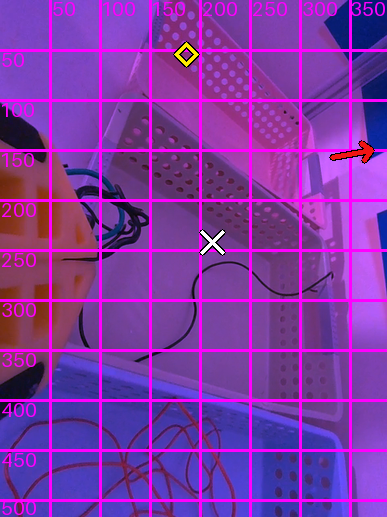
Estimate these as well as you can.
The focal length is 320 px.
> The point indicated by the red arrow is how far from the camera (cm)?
51.2
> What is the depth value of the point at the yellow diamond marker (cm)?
42.4
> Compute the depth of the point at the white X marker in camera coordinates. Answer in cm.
37.9
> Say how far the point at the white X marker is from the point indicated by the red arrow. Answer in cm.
33.7
